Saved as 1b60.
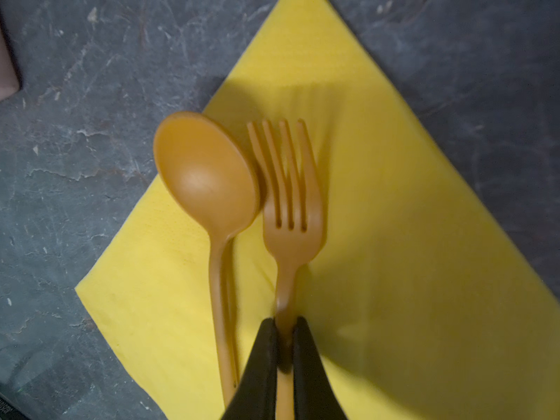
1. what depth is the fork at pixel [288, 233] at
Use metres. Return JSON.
{"value_m": 0.082}
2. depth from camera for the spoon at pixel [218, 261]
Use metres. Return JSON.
{"value_m": 0.096}
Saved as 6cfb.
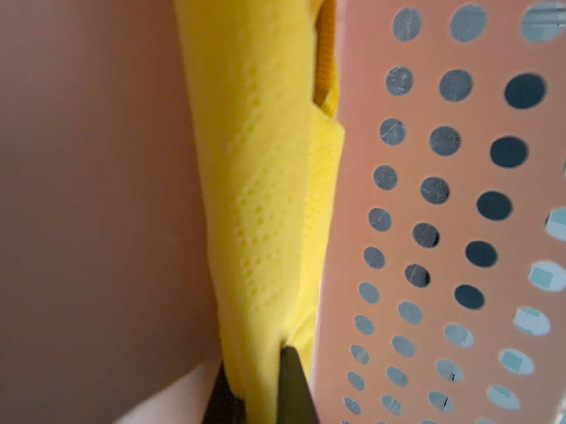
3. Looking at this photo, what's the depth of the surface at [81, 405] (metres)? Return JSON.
{"value_m": 0.073}
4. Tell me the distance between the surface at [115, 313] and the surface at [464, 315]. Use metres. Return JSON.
{"value_m": 0.108}
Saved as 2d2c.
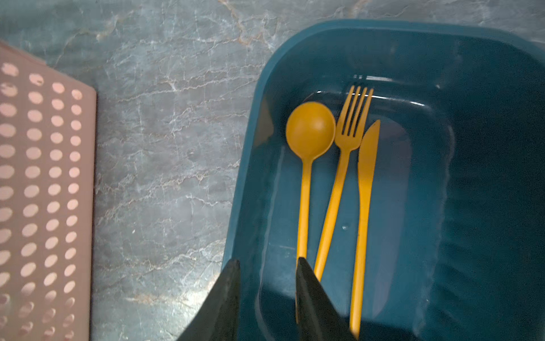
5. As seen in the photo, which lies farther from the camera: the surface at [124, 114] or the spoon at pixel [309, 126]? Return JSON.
{"value": "surface at [124, 114]"}
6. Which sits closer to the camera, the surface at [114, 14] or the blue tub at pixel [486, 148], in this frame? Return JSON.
{"value": "blue tub at pixel [486, 148]"}
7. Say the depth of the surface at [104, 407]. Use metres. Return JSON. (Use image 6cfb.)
{"value_m": 0.078}
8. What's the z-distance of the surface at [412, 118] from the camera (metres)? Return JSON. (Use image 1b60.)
{"value_m": 0.064}
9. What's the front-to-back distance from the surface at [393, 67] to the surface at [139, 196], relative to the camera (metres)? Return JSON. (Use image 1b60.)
{"value_m": 0.054}
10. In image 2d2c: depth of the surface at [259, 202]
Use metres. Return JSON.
{"value_m": 0.152}
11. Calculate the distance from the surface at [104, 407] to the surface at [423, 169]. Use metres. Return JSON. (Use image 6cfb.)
{"value_m": 0.108}
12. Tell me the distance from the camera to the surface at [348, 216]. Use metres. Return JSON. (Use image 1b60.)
{"value_m": 0.077}
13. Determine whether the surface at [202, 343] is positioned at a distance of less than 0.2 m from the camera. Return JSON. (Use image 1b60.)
{"value": true}
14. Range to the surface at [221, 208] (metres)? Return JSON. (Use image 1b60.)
{"value_m": 0.084}
